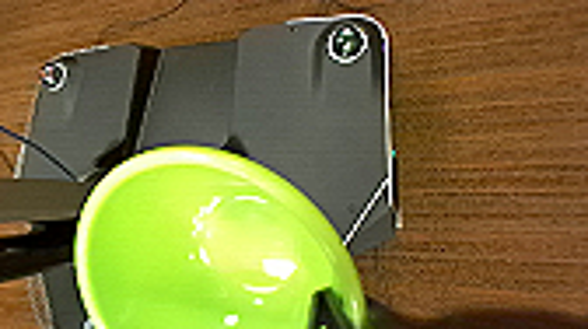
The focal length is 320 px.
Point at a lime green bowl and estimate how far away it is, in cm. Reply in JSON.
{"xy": [211, 250], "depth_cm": 15.7}
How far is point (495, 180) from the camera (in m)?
0.573
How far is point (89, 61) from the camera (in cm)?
59.6
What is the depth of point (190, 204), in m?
0.165
